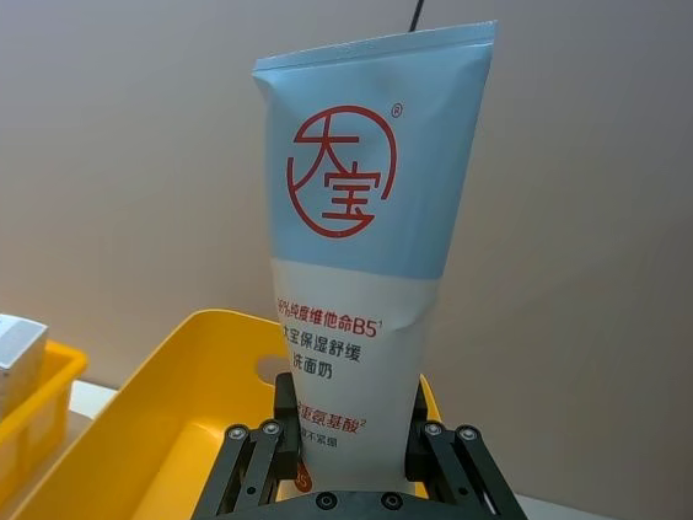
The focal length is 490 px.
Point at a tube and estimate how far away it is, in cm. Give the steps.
Pixel: (370, 128)
Edges: (373, 39), (410, 421)
Apparent span = √((410 − 373)² + (421 − 39)²) = 384 px
Actual span ≈ 10.9 cm
Distance from the camera = focal length × actual span ÷ apparent span = 490 × 10.9 ÷ 384 = 13.9 cm
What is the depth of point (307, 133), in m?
0.139
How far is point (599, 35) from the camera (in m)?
0.344
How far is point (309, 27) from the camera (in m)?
0.355
